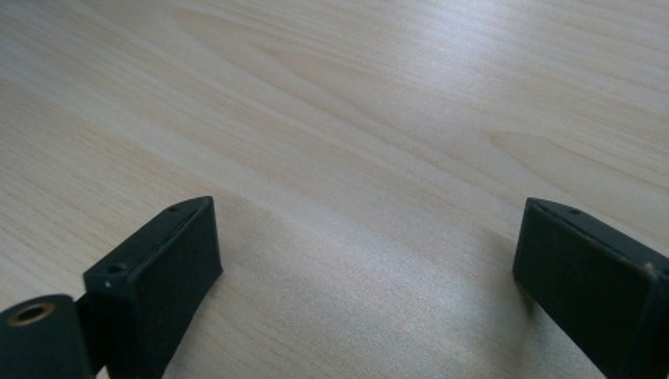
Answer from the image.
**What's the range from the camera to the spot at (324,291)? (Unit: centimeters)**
9.7 centimeters

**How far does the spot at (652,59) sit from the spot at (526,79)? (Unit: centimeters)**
5.5 centimeters

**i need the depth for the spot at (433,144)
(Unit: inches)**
4.7 inches

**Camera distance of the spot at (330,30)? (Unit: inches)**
5.8 inches

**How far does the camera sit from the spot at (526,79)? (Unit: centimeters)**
13.4 centimeters

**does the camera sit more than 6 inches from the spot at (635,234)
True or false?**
false

